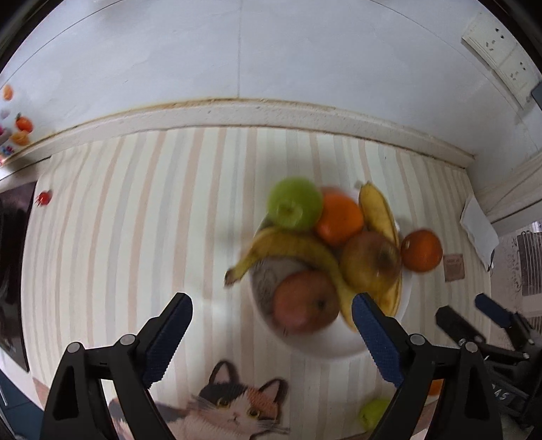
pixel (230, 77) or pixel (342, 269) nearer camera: pixel (342, 269)
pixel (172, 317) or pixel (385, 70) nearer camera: pixel (172, 317)
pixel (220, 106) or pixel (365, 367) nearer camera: pixel (365, 367)
